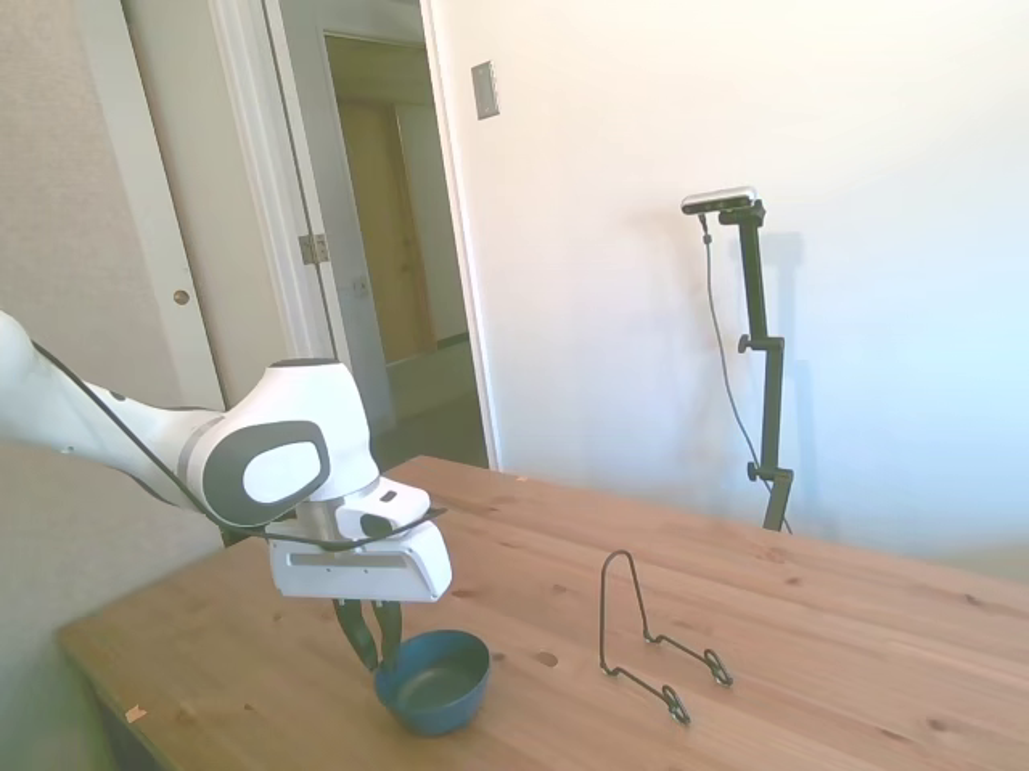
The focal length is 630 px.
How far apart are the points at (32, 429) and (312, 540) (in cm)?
24.8
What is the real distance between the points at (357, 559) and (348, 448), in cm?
12.4
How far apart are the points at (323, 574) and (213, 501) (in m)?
0.183
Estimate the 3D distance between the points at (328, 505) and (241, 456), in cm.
11.2
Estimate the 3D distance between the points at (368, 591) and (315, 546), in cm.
7.2
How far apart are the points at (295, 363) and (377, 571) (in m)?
0.222
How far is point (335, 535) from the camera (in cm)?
60.7
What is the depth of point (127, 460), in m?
0.561
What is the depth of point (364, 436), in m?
0.617
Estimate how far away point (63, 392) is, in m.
0.508
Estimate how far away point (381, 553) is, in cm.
62.8
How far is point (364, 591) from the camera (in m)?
0.645
